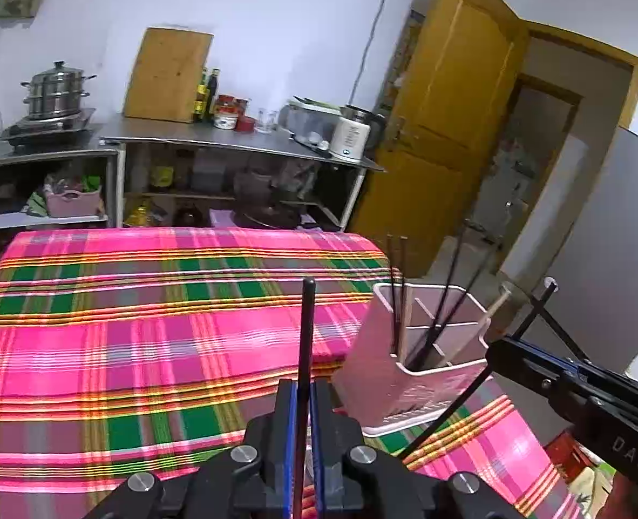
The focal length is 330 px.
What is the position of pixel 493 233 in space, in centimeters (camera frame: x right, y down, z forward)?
(212.3, -37.0, 366.8)

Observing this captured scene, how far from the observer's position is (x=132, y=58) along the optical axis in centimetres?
111.9

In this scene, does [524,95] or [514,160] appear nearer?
[524,95]

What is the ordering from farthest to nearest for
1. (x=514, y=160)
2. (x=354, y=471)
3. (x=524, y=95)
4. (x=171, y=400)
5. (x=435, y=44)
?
(x=514, y=160), (x=524, y=95), (x=435, y=44), (x=171, y=400), (x=354, y=471)

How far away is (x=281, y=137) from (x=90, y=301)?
1.278 metres

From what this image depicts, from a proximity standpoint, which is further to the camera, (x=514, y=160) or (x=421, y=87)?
(x=514, y=160)

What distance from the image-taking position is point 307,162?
5.434 feet

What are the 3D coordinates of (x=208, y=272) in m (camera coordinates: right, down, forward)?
(-0.171, 0.018, 0.497)

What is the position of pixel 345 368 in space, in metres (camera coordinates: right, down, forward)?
(0.031, 0.126, 0.371)

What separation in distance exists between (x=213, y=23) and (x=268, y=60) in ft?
1.105

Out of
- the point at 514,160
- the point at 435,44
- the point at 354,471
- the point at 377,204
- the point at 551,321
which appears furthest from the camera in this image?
the point at 514,160

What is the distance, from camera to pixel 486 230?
3.560m

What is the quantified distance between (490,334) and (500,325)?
22.1 cm

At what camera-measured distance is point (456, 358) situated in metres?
0.388

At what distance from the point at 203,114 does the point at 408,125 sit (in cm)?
97.2

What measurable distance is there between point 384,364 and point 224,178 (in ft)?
4.660

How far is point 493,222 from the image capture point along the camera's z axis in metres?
3.676

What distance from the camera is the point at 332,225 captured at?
5.410ft

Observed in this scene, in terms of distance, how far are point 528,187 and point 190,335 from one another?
4.172m

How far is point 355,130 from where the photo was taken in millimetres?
1325

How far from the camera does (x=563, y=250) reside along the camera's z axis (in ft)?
3.194

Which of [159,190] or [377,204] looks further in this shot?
[377,204]

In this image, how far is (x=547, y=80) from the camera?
2.257m
